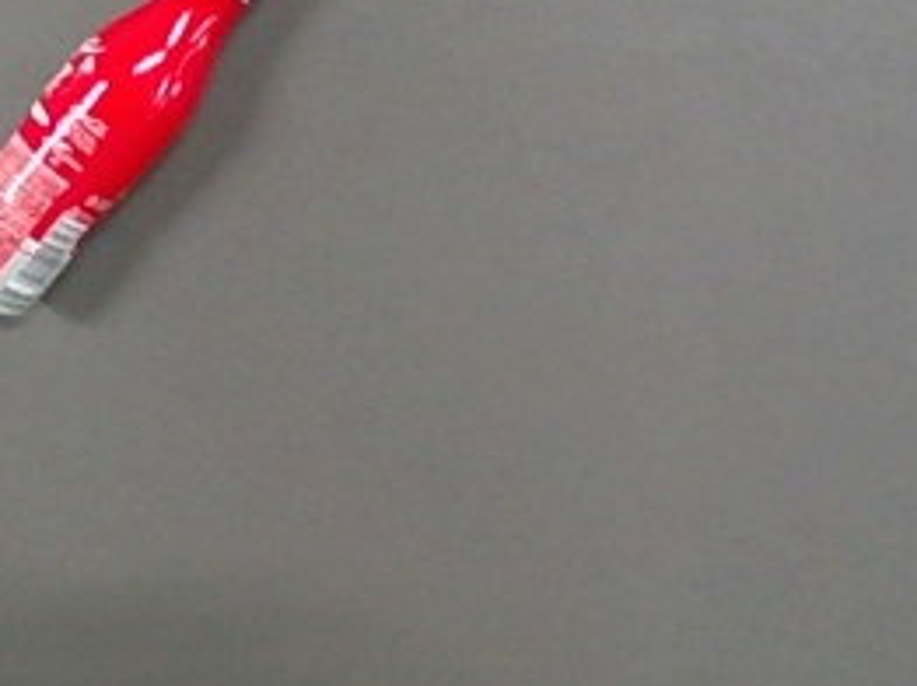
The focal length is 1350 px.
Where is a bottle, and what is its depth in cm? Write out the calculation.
Position in the image: (117, 103)
Edge pixels: (60, 75), (158, 159)
Span in pixels = sqrt((158 - 60)^2 + (159 - 75)^2) = 129 px
Actual span ≈ 5.1 cm
Distance from the camera = focal length * actual span / span in pixels = 1350 * 5.1 / 129 = 53.4 cm
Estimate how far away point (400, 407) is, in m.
0.604
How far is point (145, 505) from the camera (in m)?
0.611
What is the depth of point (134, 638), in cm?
61.9
